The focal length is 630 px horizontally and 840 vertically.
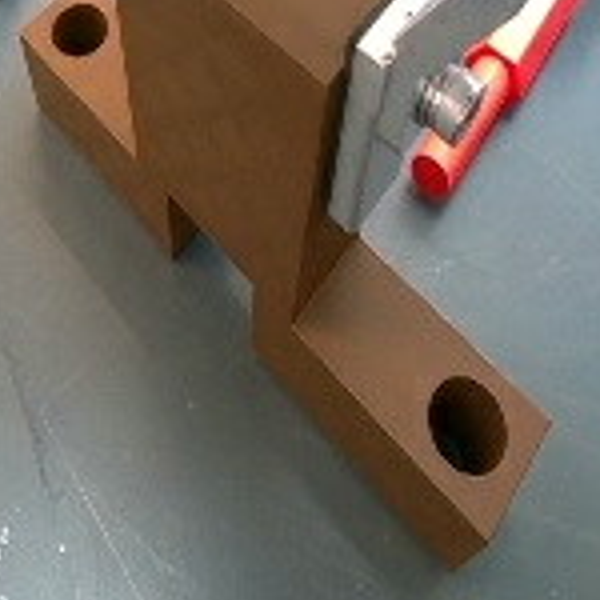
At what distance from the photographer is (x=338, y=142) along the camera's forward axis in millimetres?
121

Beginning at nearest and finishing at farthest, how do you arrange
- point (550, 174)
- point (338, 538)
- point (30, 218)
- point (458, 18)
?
1. point (458, 18)
2. point (338, 538)
3. point (30, 218)
4. point (550, 174)

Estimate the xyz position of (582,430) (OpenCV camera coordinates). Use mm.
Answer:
(83, 28, 202)

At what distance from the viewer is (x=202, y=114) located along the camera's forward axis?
5.38 inches

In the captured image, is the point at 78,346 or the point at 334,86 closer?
the point at 334,86

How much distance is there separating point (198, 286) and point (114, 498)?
5.6 cm

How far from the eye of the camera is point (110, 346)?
0.191 metres

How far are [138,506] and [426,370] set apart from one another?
0.083 m

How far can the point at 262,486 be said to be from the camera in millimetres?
183

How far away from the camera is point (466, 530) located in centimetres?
15.5

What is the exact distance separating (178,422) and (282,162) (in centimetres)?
8.4

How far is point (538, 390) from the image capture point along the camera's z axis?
205mm

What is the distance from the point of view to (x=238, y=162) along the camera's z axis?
137 millimetres

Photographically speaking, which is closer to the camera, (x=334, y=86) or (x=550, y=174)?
(x=334, y=86)

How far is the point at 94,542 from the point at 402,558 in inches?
3.33

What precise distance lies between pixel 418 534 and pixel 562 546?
0.135ft

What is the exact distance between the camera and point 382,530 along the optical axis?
0.602ft

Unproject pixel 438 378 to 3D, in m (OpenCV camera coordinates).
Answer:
(0.034, 0.014, 0.164)

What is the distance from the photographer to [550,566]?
187 millimetres

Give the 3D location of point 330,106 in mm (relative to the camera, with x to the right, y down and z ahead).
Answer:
(5, -26, 109)

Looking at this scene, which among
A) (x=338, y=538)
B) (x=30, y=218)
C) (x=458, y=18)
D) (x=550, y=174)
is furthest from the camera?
(x=550, y=174)

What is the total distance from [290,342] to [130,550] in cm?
6.1

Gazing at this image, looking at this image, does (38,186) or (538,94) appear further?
(538,94)
